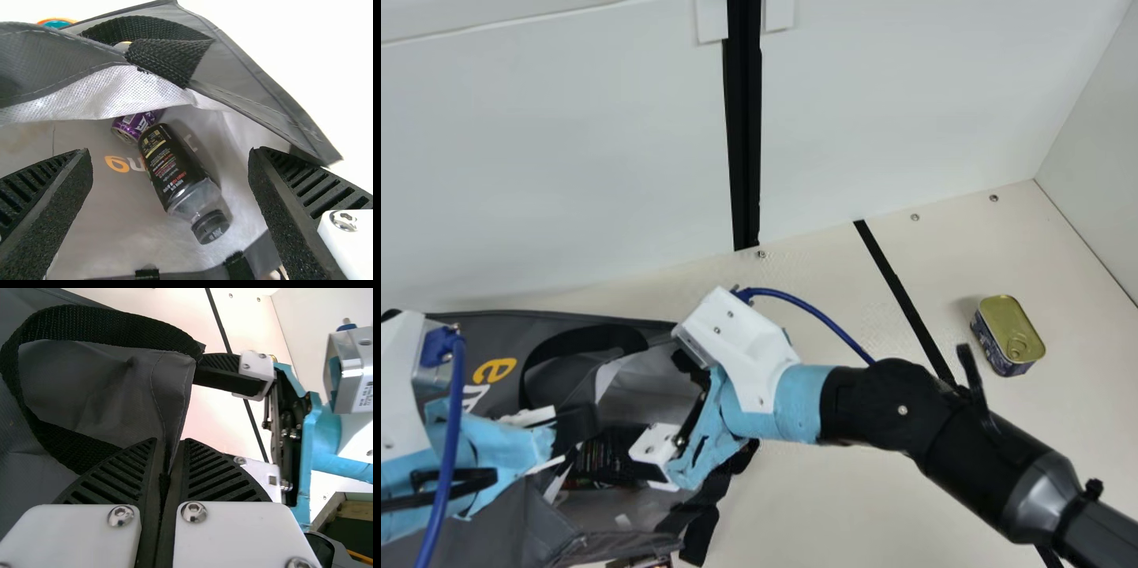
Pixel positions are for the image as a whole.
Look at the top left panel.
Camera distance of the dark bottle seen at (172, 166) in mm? 269
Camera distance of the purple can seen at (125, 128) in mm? 328
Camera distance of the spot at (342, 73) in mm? 338
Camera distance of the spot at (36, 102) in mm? 102
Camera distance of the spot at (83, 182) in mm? 105
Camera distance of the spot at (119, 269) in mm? 177
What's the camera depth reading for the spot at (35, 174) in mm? 87
